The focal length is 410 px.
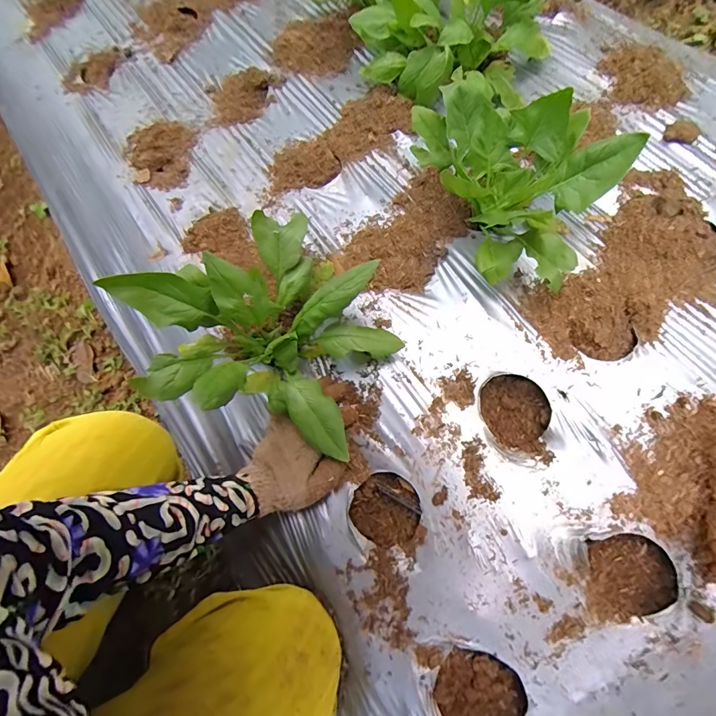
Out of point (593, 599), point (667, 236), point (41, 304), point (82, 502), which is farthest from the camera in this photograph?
point (41, 304)

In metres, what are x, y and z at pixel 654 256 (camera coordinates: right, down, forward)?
(0.346, -0.118, 0.481)

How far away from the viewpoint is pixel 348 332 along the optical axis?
1.530ft

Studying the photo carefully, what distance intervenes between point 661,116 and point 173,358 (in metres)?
0.69

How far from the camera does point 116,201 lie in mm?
676

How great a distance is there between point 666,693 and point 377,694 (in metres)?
0.28

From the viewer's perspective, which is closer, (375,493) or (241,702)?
(241,702)

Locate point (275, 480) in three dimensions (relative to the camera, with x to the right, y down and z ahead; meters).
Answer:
(-0.097, 0.143, 0.483)

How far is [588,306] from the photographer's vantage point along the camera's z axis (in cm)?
47.0

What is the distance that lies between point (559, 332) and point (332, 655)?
0.42 m

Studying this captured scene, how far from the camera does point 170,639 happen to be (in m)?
0.43

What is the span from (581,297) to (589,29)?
0.47m

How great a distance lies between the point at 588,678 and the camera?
39.1cm

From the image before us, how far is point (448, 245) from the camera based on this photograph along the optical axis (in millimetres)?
541

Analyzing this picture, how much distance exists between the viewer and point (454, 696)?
1.354ft

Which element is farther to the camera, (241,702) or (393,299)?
(393,299)

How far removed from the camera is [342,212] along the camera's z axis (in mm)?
586

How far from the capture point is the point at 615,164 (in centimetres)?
44.8

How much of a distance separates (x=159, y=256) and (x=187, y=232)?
0.06m

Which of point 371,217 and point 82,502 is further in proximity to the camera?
point 371,217

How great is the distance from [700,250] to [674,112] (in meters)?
0.22

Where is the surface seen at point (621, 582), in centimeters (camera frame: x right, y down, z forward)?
(27.2, 23.2, 42.6)

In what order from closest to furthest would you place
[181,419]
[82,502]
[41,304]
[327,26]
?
[82,502], [181,419], [327,26], [41,304]
